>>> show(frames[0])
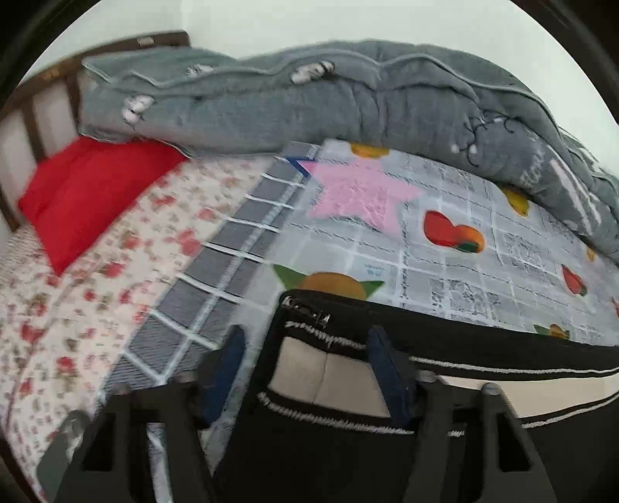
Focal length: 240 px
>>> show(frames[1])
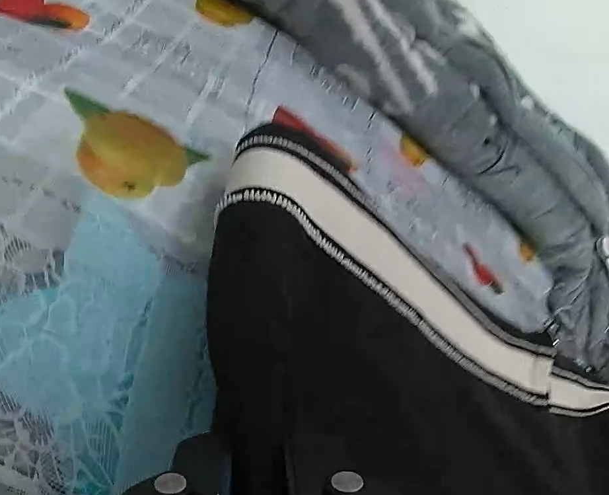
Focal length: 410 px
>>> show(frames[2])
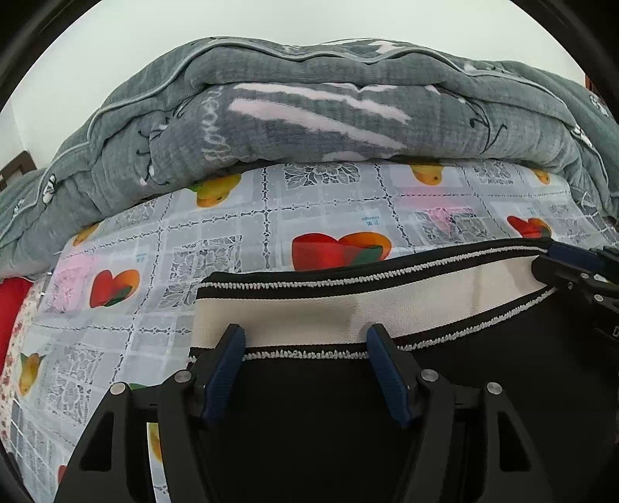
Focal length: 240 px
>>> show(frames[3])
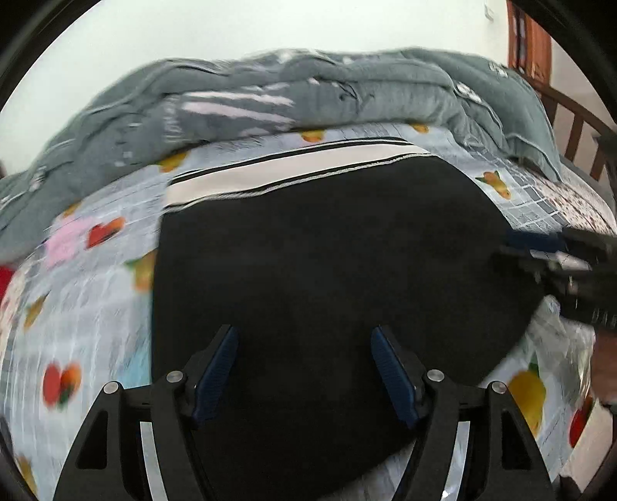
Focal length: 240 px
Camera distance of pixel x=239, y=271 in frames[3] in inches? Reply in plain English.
The distance from the camera to pixel x=239, y=271 in frames[3] is 6 inches.
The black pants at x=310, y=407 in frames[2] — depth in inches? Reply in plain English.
Seen from the camera, the black pants at x=310, y=407 in frames[2] lies at a depth of 4 inches.
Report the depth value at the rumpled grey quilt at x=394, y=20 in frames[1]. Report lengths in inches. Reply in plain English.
The rumpled grey quilt at x=394, y=20 in frames[1] is at a depth of 14 inches.
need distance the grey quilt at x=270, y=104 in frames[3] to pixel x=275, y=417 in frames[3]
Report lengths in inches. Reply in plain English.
A string stretched from the grey quilt at x=270, y=104 in frames[3] to pixel x=275, y=417 in frames[3] would measure 15 inches.
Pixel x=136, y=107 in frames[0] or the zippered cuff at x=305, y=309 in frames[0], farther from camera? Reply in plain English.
Depth comparison of pixel x=136, y=107 in frames[0] and the zippered cuff at x=305, y=309 in frames[0]: the farther is pixel x=136, y=107 in frames[0].
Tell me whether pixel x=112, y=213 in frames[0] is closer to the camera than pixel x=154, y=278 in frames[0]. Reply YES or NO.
NO
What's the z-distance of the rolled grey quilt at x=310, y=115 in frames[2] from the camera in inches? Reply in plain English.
The distance from the camera to the rolled grey quilt at x=310, y=115 in frames[2] is 7 inches.
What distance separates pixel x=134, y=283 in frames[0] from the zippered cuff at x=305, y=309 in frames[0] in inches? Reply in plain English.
Straight-line distance, pixel x=134, y=283 in frames[0] to the zippered cuff at x=305, y=309 in frames[0]: 6 inches.
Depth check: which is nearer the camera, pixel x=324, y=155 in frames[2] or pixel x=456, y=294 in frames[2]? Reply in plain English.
Looking at pixel x=324, y=155 in frames[2] and pixel x=456, y=294 in frames[2], what sits nearer the lens is pixel x=456, y=294 in frames[2].
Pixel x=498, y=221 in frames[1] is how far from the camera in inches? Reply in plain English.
The picture puts pixel x=498, y=221 in frames[1] at a depth of 20 inches.
